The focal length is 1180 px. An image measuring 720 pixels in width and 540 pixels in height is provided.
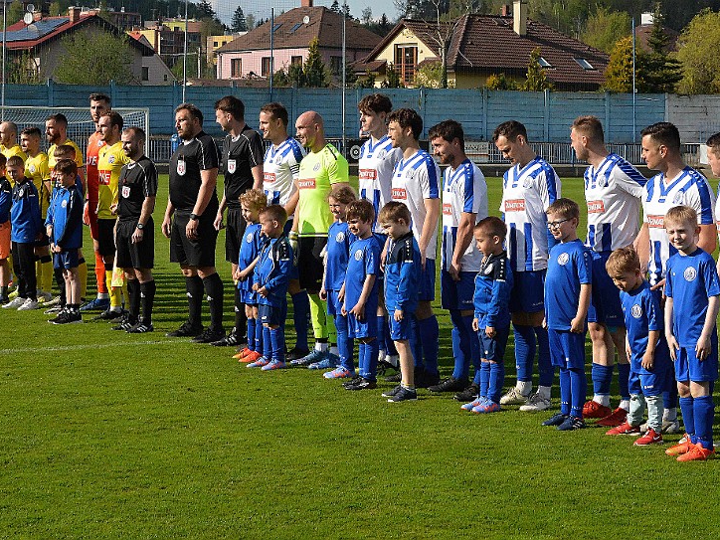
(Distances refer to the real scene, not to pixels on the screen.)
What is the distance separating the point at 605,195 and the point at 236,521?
3363 millimetres

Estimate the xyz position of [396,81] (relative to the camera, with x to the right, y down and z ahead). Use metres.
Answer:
(1.75, -9.08, 56.49)

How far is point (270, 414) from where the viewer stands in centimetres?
769

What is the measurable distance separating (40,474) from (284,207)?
12.6 feet

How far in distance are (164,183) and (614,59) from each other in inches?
1305

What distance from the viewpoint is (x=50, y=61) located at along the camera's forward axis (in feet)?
248

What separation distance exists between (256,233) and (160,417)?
90.6 inches

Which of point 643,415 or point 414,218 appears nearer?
point 643,415

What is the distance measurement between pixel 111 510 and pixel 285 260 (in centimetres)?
384

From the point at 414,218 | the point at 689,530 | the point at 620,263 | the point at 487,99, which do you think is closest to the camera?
the point at 689,530

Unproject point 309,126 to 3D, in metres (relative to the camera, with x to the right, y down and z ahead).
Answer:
(-0.40, -1.13, 9.35)

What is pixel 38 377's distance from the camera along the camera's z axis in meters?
8.98

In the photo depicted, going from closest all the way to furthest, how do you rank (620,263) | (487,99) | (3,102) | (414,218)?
(620,263) < (414,218) < (3,102) < (487,99)

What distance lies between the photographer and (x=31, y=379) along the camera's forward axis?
29.2 feet

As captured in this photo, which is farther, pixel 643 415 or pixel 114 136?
pixel 114 136

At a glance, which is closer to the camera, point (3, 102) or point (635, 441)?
point (635, 441)

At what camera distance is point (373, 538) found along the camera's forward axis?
5180 mm

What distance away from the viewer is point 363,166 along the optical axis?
9.22 m

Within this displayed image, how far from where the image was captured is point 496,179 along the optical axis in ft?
123

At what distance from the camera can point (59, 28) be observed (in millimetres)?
76277

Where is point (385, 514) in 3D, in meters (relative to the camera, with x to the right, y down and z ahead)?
(0.12, 1.15, 5.53)

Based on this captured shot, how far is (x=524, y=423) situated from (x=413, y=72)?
6666 cm

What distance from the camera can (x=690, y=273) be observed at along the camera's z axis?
248 inches
